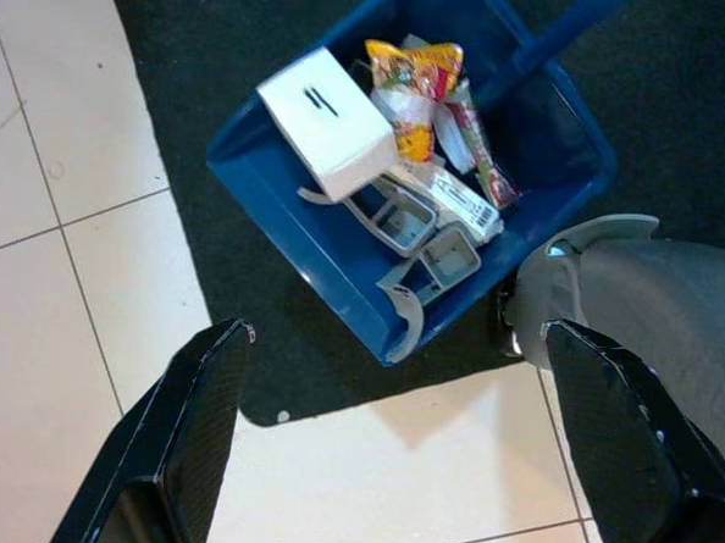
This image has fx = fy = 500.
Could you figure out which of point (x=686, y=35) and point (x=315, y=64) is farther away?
point (x=686, y=35)
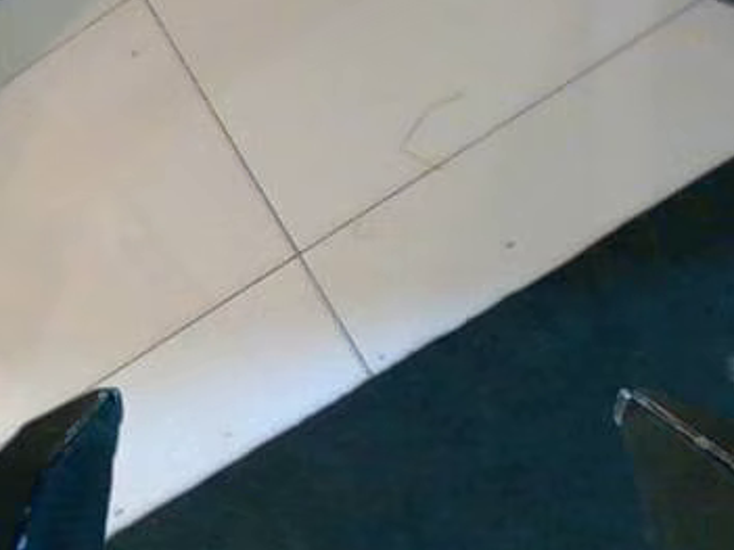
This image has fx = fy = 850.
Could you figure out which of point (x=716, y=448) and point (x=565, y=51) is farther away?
point (x=565, y=51)
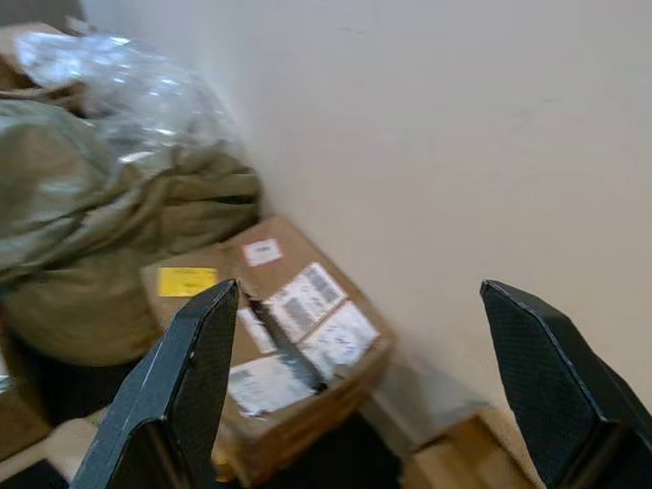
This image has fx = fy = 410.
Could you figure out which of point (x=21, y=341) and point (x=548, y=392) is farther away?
point (x=21, y=341)
